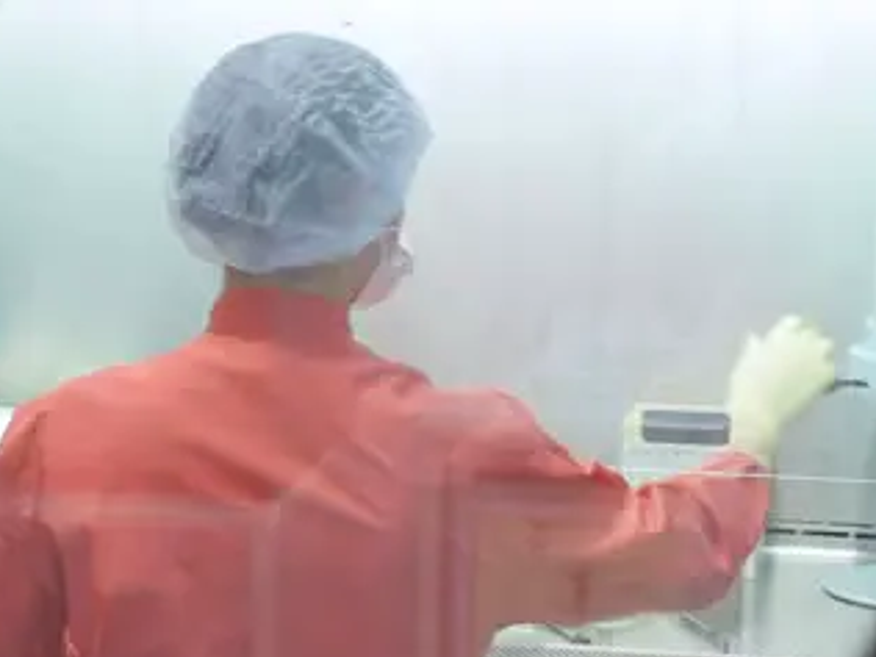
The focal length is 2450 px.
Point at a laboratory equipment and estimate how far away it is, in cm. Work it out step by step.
Pixel: (658, 461)
Opposite edges: (672, 406), (694, 630)
Apparent size = √((694 − 672)² + (630 − 406)²) = 225 px
Real size ≈ 22.2 cm
Distance from the camera = focal length × real size ÷ apparent size = 2450 × 22.2 ÷ 225 = 241.7 cm
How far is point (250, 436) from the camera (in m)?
2.229
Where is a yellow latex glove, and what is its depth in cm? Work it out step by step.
Pixel: (777, 383)
Opposite edges: (741, 450), (810, 325)
Apparent size = √((810 − 741)² + (450 − 325)²) = 143 px
Real size ≈ 14.7 cm
Distance from the camera = focal length × real size ÷ apparent size = 2450 × 14.7 ÷ 143 = 251.9 cm
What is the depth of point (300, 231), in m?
2.235
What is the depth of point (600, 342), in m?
2.704
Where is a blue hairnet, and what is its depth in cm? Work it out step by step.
Pixel: (292, 153)
Opposite edges: (176, 223), (406, 90)
Apparent size = √((406 − 176)² + (223 − 90)²) = 266 px
Real size ≈ 24.4 cm
Distance from the camera = focal length × real size ÷ apparent size = 2450 × 24.4 ÷ 266 = 224.7 cm
